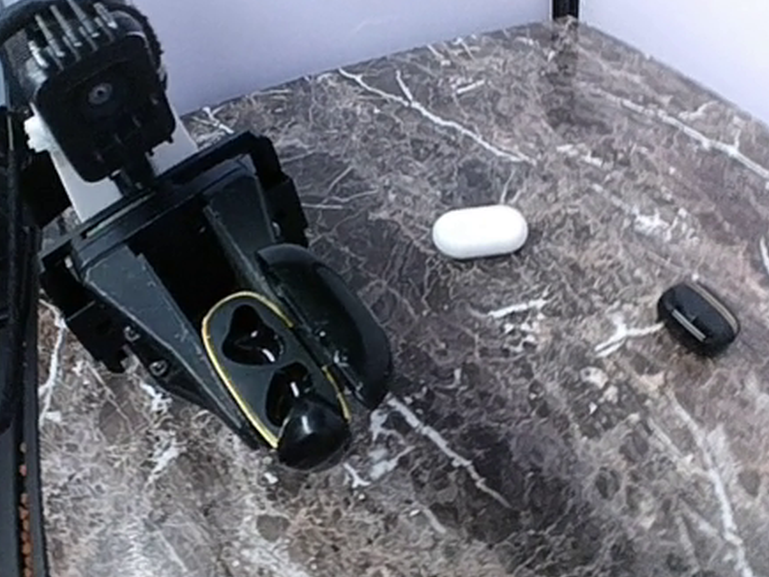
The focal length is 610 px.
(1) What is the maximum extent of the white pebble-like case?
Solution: roughly 6.6cm
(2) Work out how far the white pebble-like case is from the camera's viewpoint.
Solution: roughly 40.3cm
